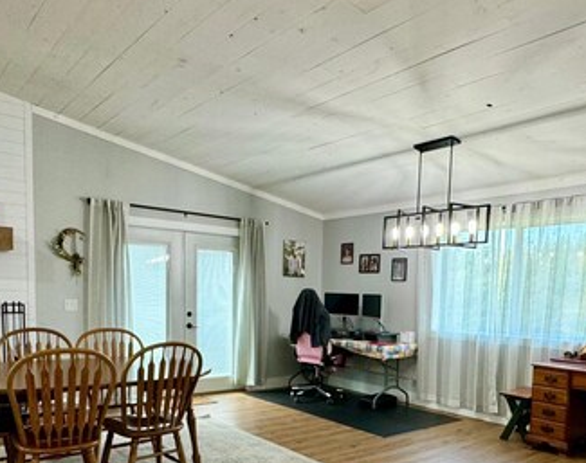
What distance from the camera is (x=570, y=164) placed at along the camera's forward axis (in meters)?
4.70

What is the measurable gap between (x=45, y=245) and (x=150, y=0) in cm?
274

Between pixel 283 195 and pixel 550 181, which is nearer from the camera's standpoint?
pixel 550 181

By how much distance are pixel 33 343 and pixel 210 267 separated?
2.38 m

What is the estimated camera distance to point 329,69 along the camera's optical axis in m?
3.51

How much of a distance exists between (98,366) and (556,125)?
3.66 meters

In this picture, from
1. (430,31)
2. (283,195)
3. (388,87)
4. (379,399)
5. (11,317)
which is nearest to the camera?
(430,31)

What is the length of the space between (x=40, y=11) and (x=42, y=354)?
224cm

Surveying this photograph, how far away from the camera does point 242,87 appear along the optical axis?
3904 millimetres

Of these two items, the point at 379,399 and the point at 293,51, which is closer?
the point at 293,51

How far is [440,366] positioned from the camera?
5580mm

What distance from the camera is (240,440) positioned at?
156 inches

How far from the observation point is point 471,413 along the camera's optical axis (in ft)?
17.2

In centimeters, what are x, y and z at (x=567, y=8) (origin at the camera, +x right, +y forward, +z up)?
(129, 274, 103)

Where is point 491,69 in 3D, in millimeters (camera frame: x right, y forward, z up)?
(1169, 3321, 936)

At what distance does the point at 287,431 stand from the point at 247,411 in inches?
32.0

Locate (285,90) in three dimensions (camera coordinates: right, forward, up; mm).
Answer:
(-85, 3886, 1009)

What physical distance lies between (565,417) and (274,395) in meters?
3.10

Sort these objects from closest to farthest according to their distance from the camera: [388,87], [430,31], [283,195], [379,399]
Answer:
[430,31], [388,87], [379,399], [283,195]

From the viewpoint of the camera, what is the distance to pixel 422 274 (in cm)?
586

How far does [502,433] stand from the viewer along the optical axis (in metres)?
4.55

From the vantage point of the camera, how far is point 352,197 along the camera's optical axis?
631 cm

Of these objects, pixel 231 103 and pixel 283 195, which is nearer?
pixel 231 103
